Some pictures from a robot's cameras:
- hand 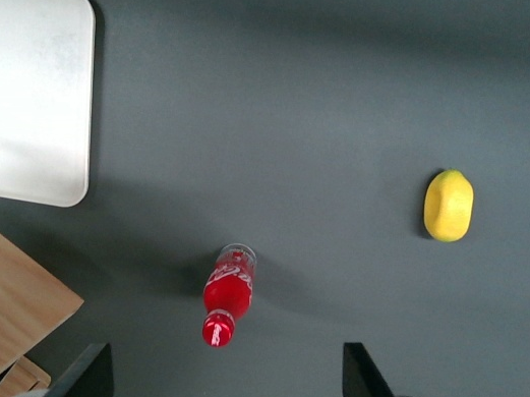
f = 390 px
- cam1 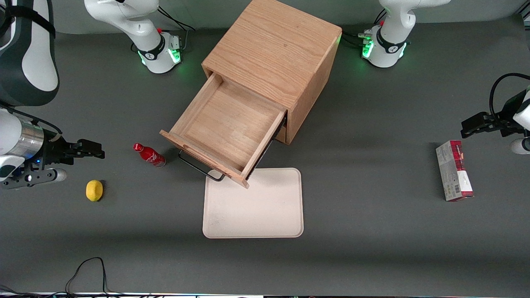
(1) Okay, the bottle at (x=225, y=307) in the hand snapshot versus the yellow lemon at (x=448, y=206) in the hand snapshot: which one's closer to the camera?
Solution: bottle
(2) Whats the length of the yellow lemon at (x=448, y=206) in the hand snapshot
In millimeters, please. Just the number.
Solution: 87
